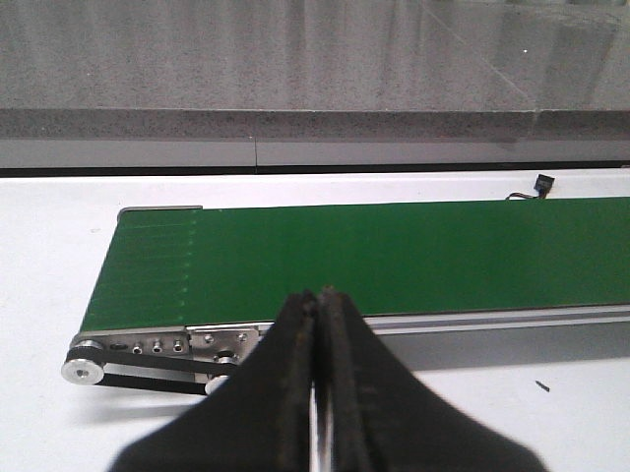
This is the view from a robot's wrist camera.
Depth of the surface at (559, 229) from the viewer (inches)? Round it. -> 19 inches
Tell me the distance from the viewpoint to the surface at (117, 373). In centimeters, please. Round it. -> 35 centimeters
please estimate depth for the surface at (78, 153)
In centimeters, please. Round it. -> 63 centimeters
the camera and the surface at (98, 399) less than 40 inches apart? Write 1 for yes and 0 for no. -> 1
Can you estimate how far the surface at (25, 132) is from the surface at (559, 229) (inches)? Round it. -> 24 inches
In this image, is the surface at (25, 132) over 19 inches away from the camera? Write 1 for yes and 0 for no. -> 1
